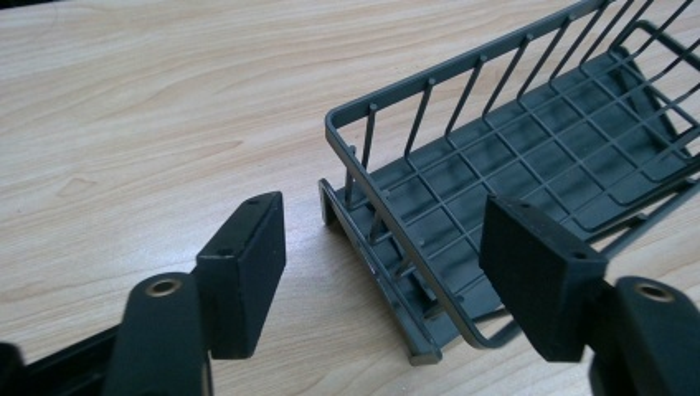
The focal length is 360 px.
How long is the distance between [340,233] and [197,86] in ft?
0.50

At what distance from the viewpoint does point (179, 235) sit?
0.684 ft

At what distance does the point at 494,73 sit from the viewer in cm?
27.9

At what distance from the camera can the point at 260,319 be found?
3.18 inches

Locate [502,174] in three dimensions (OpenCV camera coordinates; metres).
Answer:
(0.102, -0.015, 0.235)

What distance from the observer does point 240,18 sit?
0.945 feet

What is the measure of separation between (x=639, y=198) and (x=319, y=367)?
0.22m

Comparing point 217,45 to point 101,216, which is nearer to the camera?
point 101,216

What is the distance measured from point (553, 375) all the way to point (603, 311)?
15.4 cm

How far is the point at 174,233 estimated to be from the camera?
20.9 cm

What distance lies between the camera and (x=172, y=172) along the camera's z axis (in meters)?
0.23

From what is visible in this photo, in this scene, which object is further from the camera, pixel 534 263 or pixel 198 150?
pixel 198 150

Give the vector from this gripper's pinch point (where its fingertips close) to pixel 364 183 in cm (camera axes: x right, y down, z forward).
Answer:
(-0.4, -1.2, 3.2)

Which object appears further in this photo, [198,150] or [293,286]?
[198,150]

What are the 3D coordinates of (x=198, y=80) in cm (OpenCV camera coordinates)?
(-10.9, -8.5, 25.9)

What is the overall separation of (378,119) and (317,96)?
4.8 centimetres

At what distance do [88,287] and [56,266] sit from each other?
2.3 cm

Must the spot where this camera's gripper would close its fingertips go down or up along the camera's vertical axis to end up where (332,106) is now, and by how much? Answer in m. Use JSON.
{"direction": "up", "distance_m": 0.072}

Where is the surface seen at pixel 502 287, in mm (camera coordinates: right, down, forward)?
(40, 24, 93)

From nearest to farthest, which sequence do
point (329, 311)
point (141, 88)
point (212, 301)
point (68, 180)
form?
1. point (212, 301)
2. point (329, 311)
3. point (68, 180)
4. point (141, 88)

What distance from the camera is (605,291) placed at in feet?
0.22

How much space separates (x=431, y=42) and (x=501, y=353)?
233 millimetres

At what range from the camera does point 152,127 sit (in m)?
0.24

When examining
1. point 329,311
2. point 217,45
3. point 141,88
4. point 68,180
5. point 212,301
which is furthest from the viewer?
point 217,45

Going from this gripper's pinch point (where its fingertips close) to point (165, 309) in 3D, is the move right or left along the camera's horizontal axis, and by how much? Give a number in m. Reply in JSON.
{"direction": "left", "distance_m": 0.042}

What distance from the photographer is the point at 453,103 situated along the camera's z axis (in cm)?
26.3

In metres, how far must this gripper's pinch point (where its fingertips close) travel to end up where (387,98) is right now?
0.07
